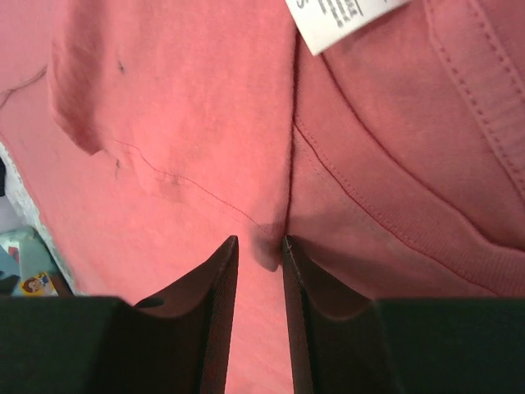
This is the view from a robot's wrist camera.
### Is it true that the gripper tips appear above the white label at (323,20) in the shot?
No.

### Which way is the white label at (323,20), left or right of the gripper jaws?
Hmm, right.

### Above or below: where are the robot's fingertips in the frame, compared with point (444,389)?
In the frame, the robot's fingertips are above point (444,389).

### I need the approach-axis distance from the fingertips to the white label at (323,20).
That'd be 17 millimeters.

